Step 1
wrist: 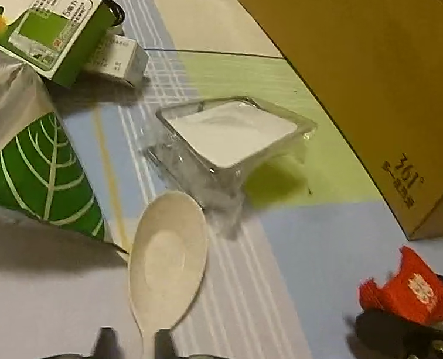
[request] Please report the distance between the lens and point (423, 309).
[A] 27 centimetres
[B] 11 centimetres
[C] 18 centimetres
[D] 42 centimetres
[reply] [C]
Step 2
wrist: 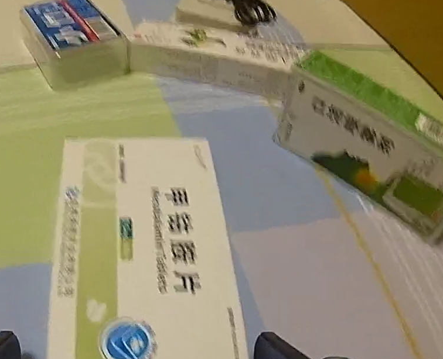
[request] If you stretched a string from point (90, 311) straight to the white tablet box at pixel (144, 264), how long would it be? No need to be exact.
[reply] 3 centimetres
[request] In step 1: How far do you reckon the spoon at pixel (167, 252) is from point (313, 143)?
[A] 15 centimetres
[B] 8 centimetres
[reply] [A]
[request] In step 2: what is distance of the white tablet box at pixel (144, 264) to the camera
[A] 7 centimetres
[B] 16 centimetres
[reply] [B]
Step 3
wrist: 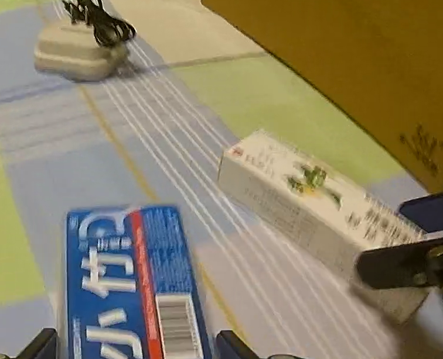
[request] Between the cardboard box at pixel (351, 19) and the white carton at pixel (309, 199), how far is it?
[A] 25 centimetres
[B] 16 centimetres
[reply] [B]
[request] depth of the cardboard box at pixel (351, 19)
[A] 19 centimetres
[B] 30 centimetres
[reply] [B]
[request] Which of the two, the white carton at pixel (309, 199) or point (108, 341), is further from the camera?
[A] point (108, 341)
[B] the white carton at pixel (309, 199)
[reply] [B]
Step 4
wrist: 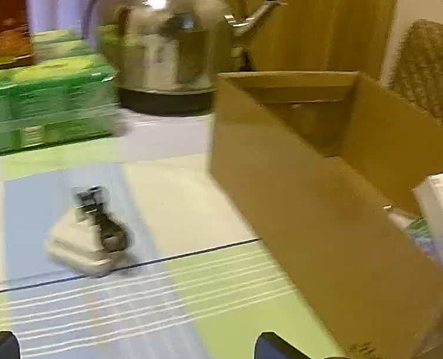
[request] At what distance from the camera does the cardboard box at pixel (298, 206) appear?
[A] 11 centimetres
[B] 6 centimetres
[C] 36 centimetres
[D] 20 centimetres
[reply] [C]
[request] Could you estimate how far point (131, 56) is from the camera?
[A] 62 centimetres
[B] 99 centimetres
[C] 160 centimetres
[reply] [A]
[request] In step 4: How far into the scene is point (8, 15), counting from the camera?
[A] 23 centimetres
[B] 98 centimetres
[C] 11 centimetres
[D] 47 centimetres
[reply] [D]
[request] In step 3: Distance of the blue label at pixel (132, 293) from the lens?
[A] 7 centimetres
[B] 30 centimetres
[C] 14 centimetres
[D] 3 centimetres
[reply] [C]
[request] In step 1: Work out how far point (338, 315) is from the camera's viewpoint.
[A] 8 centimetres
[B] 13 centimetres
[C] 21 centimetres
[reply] [C]
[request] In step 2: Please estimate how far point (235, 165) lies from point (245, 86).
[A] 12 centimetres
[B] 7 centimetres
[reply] [B]
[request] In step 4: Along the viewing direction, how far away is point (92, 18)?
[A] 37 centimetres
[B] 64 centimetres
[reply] [B]
